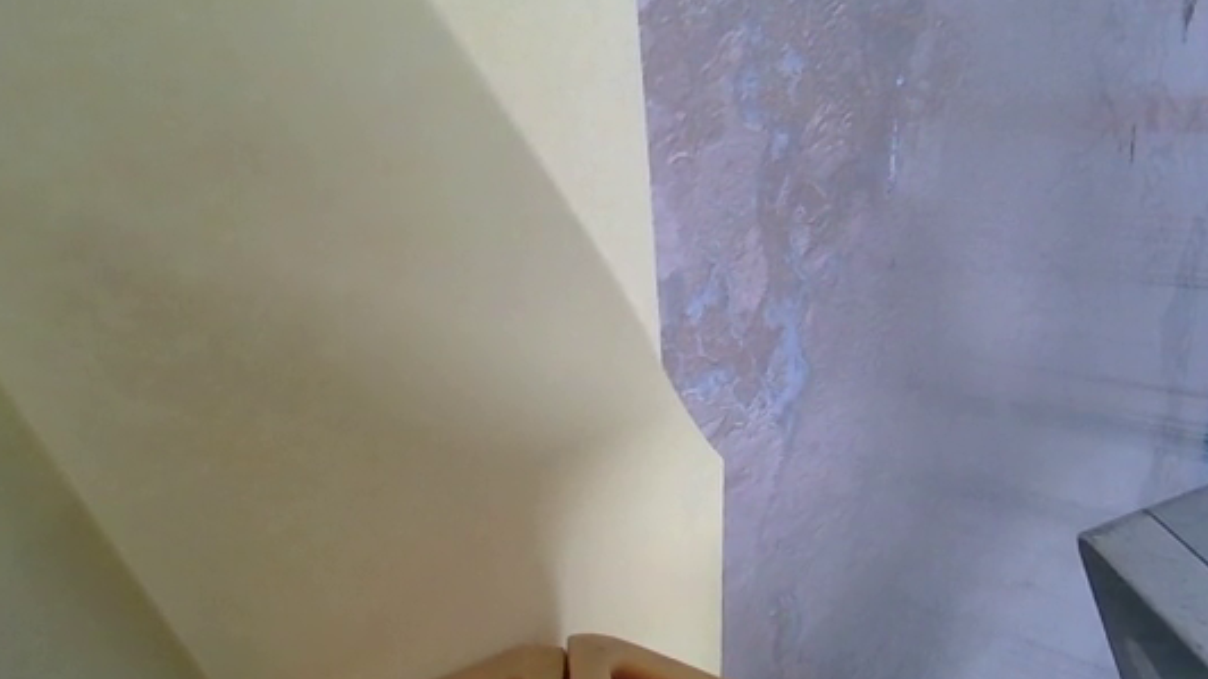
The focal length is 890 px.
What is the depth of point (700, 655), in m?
0.12
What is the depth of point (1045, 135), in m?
0.20
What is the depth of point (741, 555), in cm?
12.7
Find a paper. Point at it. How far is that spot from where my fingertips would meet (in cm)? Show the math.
Where the fingertips would meet: at (559, 676), depth ≈ 9.4 cm
Paper: at (189, 160), depth ≈ 6.0 cm
Ahead = object depth − fingertip depth = 6.0 − 9.4 = -3.4 cm
Right of the fingertips ≈ -2.5 cm
Down from the fingertips ≈ -4.7 cm
Straight-line distance = √(ahead² + right² + down²) = √((-3.4)² + (-2.5)² + (-4.7)²) = 6.3 cm
